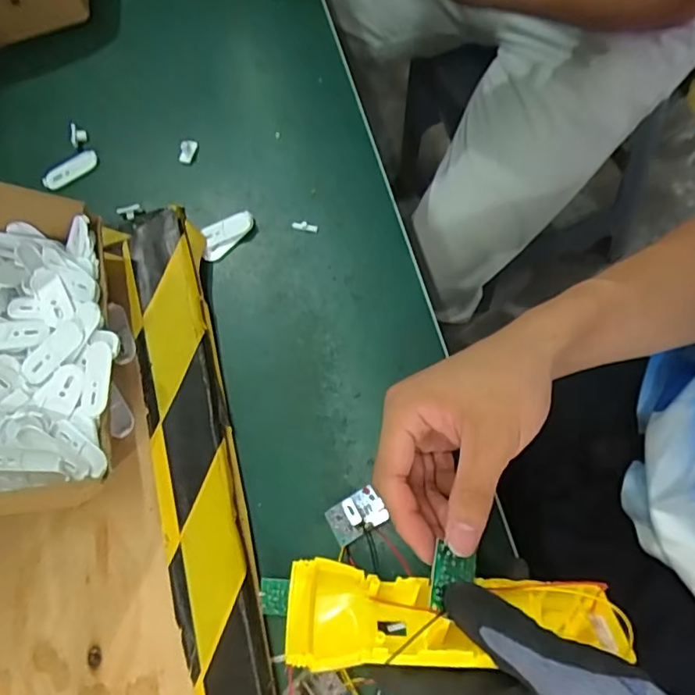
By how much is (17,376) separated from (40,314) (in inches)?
1.81

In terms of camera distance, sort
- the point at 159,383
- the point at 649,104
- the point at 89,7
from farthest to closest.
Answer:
the point at 649,104, the point at 89,7, the point at 159,383

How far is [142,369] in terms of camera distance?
40.0 centimetres

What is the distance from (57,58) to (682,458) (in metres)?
0.656

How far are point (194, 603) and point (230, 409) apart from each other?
0.125 metres

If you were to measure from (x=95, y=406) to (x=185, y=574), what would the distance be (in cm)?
12.1

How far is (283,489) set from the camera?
370mm

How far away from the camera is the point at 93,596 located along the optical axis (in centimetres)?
35.6

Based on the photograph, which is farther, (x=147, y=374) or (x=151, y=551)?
(x=147, y=374)

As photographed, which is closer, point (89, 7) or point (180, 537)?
point (180, 537)

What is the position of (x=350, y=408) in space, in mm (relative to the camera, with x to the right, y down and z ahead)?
(2, 42, 381)

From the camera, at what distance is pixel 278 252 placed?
43.1 cm

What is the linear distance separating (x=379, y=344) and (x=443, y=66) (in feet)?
1.862

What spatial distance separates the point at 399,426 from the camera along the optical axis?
0.289 metres

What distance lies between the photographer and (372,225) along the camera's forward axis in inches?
17.07

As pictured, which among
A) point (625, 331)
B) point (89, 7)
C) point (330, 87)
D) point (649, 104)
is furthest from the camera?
point (649, 104)

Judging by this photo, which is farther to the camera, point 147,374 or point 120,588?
point 147,374

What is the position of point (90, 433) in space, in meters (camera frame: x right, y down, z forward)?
(-0.167, 0.055, 0.358)

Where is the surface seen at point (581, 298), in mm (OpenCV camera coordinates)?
(137, -29, 325)

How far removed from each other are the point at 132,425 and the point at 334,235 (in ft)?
0.673

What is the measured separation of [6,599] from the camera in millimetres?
365

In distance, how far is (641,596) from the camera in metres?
0.420

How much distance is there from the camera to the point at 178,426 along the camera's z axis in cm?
38.1
